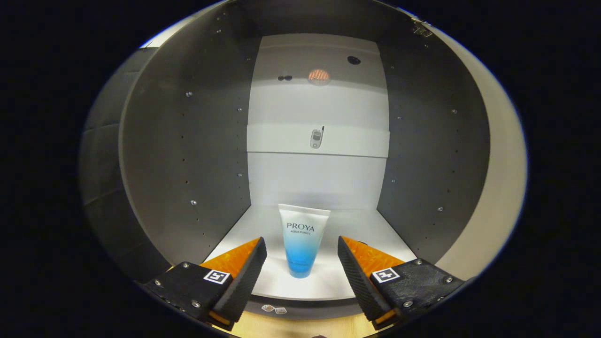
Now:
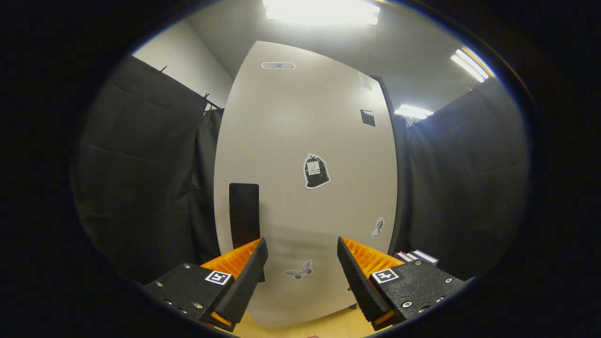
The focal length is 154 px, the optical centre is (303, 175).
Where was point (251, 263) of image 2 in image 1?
on the gripper
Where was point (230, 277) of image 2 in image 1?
on the gripper
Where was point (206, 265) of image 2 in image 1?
on the gripper
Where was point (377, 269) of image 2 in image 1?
on the gripper
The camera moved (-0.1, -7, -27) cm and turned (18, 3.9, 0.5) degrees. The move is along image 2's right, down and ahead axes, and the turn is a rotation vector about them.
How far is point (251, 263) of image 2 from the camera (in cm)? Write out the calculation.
Match in image 1: it moves with the camera, so can't triangulate
Depth ≈ 9.4 cm
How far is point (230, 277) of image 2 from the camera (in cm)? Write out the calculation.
Match in image 1: it moves with the camera, so can't triangulate
Depth ≈ 6.4 cm
